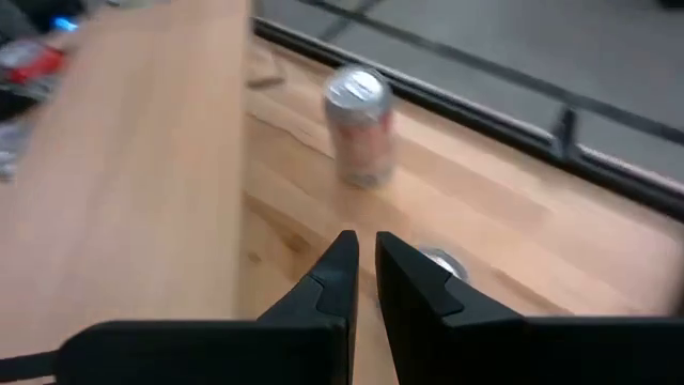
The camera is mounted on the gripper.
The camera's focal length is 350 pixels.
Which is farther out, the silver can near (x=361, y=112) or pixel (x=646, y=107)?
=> pixel (x=646, y=107)
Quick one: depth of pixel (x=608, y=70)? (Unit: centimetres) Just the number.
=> 151.8
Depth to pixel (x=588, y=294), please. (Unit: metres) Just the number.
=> 0.298
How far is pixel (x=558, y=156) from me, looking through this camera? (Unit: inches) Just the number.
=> 14.0
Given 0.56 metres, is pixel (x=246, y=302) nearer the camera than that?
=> Yes.
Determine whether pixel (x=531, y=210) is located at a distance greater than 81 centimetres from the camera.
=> No.
